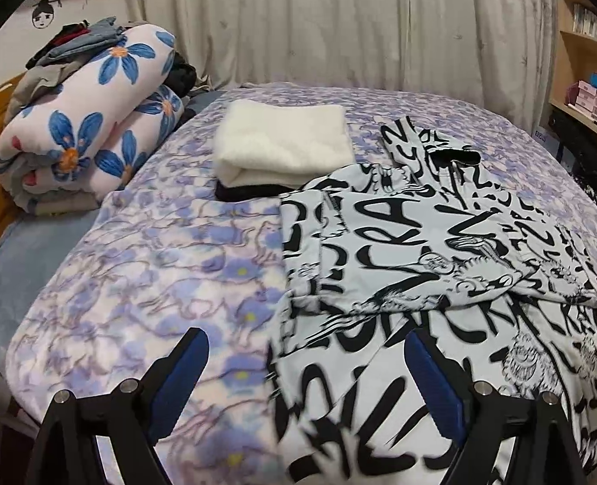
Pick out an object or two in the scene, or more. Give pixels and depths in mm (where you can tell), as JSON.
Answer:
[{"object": "rolled quilt", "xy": [88, 112]}, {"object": "black-and-white printed jacket", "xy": [435, 243], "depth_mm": 355}, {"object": "bed", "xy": [143, 270], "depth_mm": 356}, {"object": "shelf", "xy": [585, 63]}, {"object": "folded cream blanket", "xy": [283, 139], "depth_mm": 498}]

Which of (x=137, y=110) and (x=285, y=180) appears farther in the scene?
(x=137, y=110)

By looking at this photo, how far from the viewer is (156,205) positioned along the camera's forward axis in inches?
19.42

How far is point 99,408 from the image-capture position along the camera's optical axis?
0.173ft

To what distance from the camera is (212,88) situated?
1.252m

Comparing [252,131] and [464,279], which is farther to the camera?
[252,131]

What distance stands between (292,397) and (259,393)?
0.040m

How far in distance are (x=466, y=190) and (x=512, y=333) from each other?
352 mm

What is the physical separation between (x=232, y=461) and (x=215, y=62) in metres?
1.571

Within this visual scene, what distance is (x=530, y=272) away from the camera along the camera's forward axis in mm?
282

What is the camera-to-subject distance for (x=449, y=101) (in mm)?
1032

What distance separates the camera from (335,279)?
29.2cm

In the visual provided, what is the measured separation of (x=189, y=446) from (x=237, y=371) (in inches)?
3.67

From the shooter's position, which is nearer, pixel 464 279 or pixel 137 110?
pixel 464 279

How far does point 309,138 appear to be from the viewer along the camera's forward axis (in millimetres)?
500

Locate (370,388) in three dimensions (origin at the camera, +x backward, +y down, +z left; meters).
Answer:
(-0.209, 0.131, -0.065)

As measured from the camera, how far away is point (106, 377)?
0.711ft

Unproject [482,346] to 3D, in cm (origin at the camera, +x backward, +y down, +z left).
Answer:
(-23.7, 11.7, -21.3)
